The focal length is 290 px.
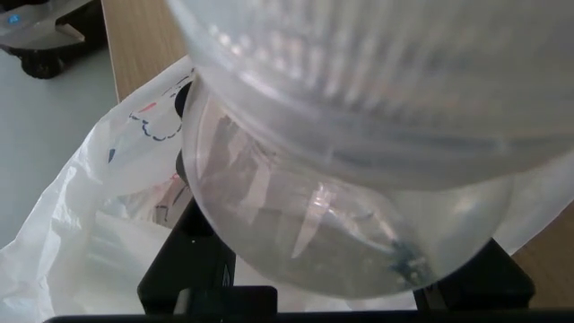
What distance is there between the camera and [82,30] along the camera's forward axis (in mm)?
1237

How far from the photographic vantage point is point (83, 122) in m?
1.076

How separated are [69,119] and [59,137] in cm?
7.8

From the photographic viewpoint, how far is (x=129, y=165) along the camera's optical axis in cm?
22.8

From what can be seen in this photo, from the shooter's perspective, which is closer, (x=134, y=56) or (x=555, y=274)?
(x=555, y=274)

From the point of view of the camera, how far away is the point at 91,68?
119.1cm

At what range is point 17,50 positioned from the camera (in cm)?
114.2

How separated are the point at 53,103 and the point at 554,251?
146.4 centimetres

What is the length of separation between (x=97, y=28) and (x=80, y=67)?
214mm

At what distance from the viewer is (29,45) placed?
1146 mm

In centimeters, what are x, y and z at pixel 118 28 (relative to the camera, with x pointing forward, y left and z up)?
(36.8, 21.2, 16.7)

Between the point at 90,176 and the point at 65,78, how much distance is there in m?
1.285

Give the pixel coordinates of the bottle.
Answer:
[360, 179]

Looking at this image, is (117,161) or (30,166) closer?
(117,161)

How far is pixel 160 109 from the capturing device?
22.3cm

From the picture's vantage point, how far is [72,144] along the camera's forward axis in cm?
104.3

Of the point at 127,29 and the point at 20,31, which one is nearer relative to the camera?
the point at 127,29

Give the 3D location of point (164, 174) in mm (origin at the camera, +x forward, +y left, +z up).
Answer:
(255, 106, -12)
